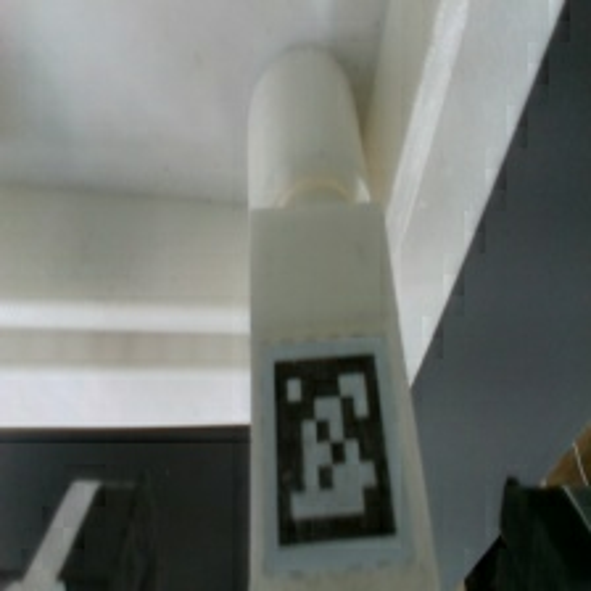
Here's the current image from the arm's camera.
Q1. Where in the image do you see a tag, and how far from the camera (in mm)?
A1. (336, 439), 78 millimetres

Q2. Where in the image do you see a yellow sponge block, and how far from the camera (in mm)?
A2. Yellow sponge block not visible

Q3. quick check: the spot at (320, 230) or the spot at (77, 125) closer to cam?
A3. The spot at (320, 230)

